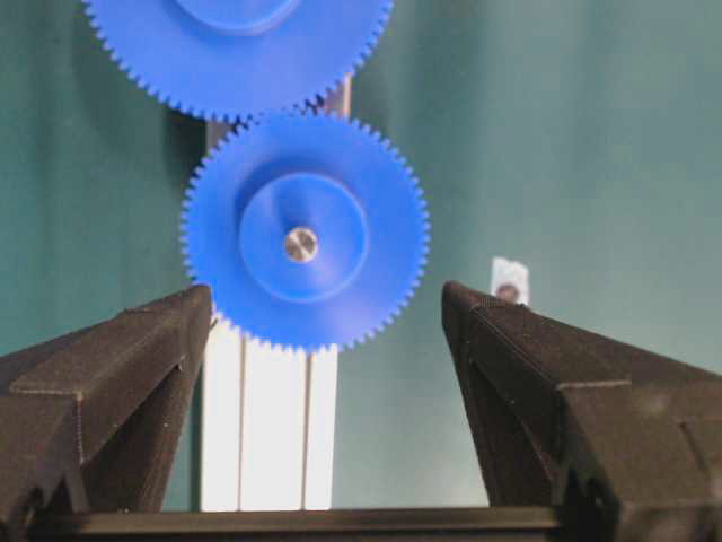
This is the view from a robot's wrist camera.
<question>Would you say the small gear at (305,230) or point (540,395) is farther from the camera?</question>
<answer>the small gear at (305,230)</answer>
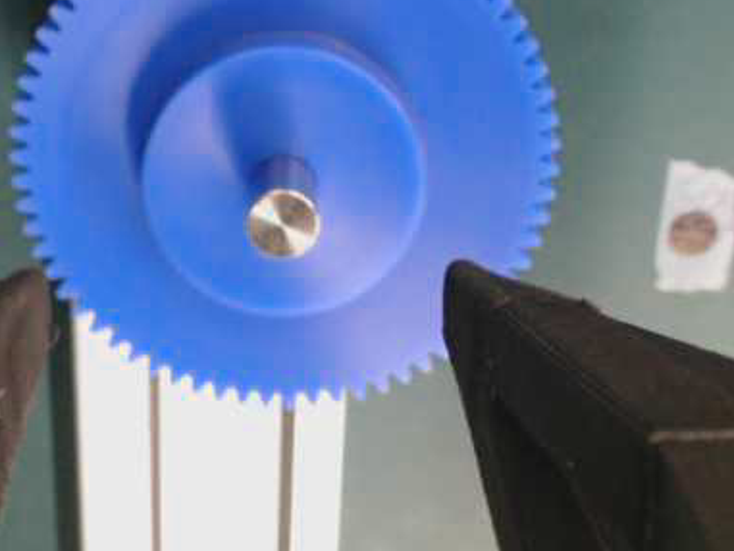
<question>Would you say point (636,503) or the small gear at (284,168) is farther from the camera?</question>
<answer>the small gear at (284,168)</answer>
